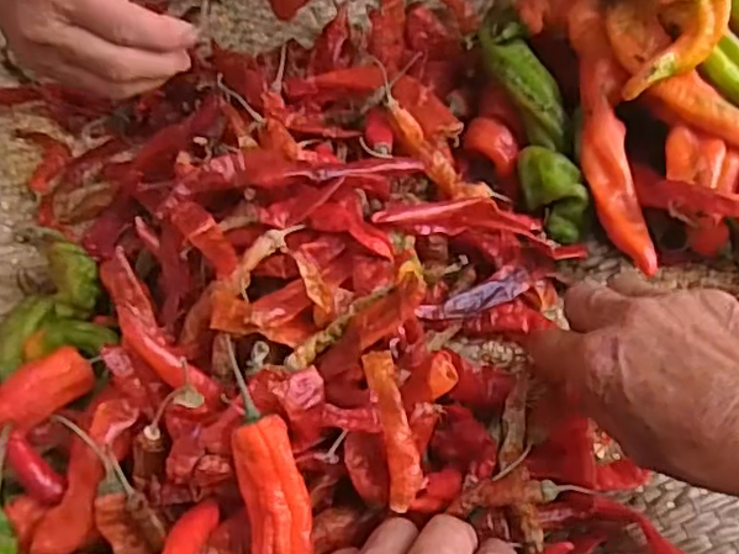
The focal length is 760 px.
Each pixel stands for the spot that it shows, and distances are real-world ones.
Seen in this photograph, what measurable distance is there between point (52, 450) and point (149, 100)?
0.251m

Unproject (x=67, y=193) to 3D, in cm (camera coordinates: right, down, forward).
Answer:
(-18.9, -5.1, 51.2)

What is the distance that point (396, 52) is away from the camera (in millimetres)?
541

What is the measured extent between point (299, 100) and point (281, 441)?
0.264 metres

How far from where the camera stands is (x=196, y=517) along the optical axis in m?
0.296

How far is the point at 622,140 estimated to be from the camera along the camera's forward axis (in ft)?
1.337

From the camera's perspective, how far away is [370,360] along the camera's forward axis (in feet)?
1.039

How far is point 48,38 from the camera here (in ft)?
1.296

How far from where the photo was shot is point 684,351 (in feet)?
0.922

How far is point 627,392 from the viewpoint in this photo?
284 mm

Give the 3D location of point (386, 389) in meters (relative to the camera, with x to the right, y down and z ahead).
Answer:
(0.008, 0.047, 0.308)

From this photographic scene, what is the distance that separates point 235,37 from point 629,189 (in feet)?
1.085

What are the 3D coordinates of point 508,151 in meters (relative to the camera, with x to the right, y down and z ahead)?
(0.085, -0.074, 0.454)

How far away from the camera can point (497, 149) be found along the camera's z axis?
1.494 feet

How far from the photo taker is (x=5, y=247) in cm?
49.4

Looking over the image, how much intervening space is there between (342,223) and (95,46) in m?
0.150

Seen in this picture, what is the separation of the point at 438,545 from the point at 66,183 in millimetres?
367

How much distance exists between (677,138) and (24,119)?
1.422 feet
